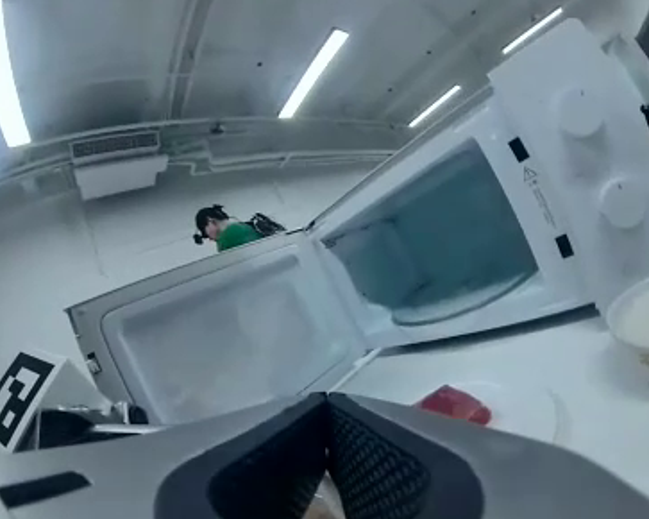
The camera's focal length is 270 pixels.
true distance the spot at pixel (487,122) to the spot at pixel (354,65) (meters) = 4.33
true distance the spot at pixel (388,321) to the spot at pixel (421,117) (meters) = 5.96
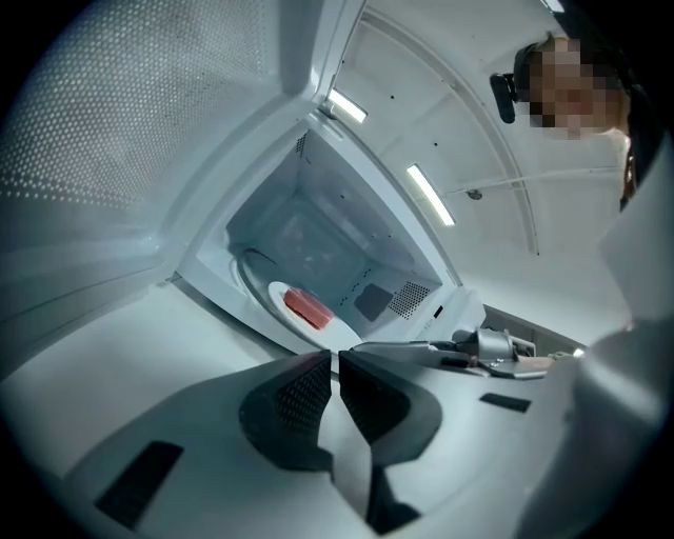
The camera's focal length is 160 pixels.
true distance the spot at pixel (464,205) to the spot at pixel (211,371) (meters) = 3.58
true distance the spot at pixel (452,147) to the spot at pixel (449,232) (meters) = 1.66
